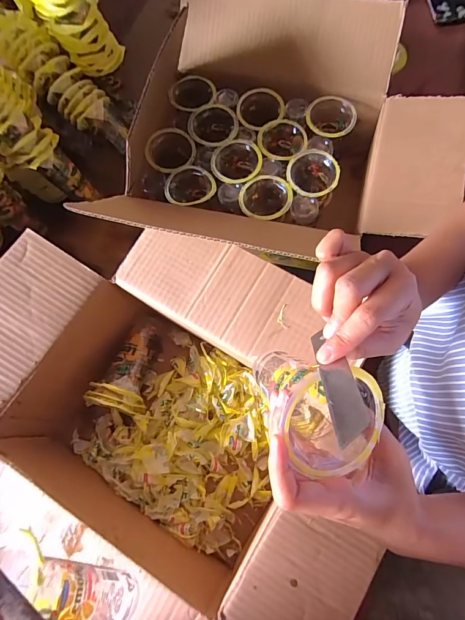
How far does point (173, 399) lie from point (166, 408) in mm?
15

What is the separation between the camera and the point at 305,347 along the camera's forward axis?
1.322 ft

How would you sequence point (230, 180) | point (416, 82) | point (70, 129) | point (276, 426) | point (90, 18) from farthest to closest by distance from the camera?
point (416, 82) → point (70, 129) → point (90, 18) → point (230, 180) → point (276, 426)

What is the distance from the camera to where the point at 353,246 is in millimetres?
443

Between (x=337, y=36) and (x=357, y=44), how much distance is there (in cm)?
3.3

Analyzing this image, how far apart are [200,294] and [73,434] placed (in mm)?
303

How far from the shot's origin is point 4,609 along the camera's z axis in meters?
0.203

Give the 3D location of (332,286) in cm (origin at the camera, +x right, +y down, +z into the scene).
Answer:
(6.3, -1.4, 20.9)

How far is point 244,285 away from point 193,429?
22.2cm

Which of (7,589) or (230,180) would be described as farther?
(230,180)

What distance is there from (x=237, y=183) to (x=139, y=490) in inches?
17.32

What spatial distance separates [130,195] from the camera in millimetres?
523

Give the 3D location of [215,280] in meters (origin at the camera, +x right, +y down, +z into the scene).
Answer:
(-0.016, -0.036, 0.452)

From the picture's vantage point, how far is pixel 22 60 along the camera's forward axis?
0.592m

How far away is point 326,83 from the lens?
52.7 centimetres

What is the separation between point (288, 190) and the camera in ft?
1.596

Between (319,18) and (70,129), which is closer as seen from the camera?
(319,18)

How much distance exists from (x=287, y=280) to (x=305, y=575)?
319mm

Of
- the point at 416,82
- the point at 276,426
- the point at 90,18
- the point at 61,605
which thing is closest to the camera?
the point at 276,426

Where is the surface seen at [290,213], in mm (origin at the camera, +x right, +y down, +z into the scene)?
(87, -134, 489)

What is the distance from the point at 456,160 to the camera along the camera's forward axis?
0.430 m

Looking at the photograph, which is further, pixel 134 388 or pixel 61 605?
pixel 134 388

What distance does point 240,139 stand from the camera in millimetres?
526
